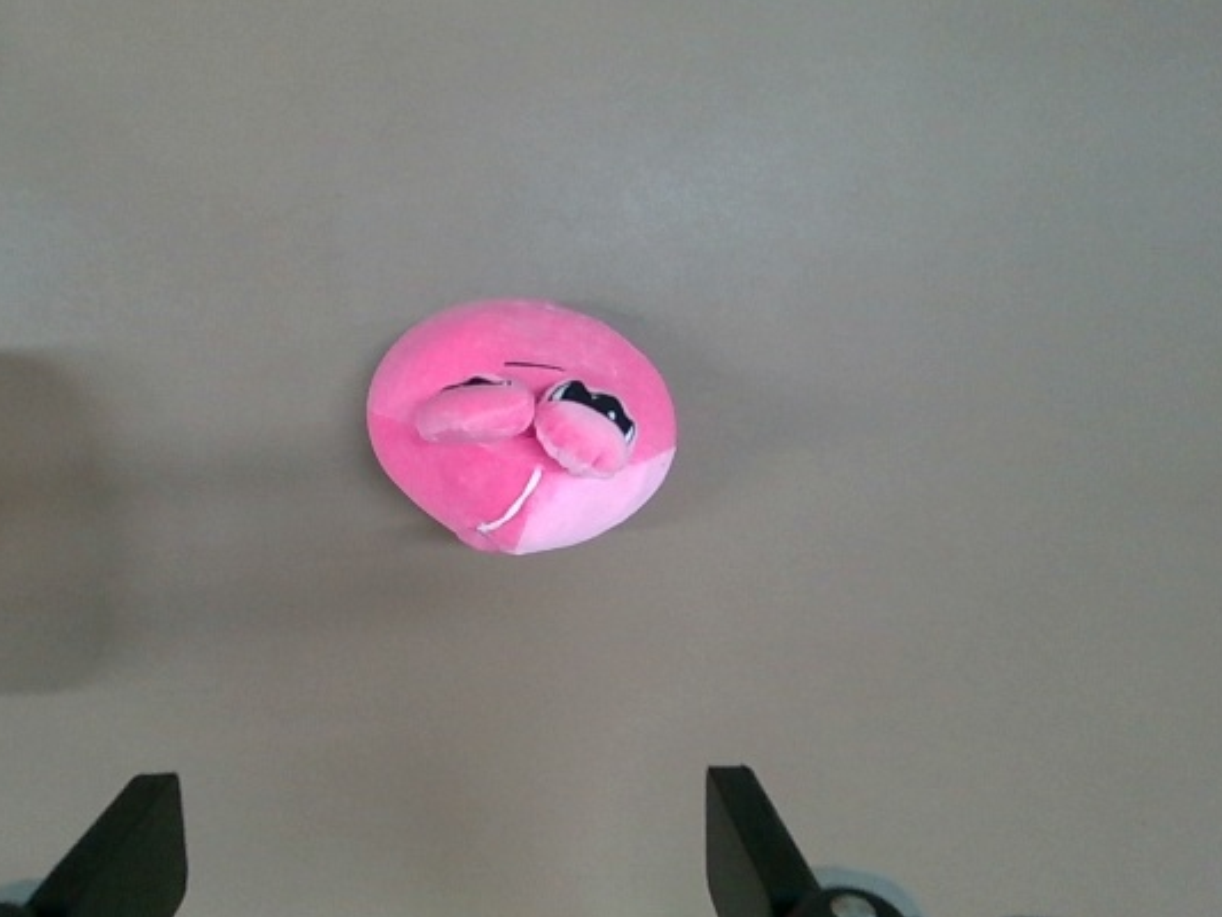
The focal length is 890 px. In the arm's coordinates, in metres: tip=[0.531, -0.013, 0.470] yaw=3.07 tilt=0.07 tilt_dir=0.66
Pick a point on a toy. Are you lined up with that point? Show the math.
Toy: at (523, 425)
Where the gripper would land: (509, 475)
Gap right in the image ≈ 0.009 m
Gap up in the image ≈ 0.032 m
Image right, in the arm's axes = (cos(yaw), sin(yaw)) = (cos(3.07), sin(3.07)) = (-0.997, 0.072)
Image up, in the arm's axes = (-sin(yaw), cos(yaw)) = (-0.072, -0.997)
Move = gap right × image right + gap up × image up = 0.009 × (-0.997, 0.072) + 0.032 × (-0.072, -0.997) = (-0.011, -0.031) m
Target = tip + move = (0.531, -0.013) + (-0.011, -0.031) = (0.520, -0.044) m
Length of the move = √((-0.011)² + (-0.031)²) = 0.033 m
Lined up (within 0.02 m)? 0.033 ≥ 0.02, so no
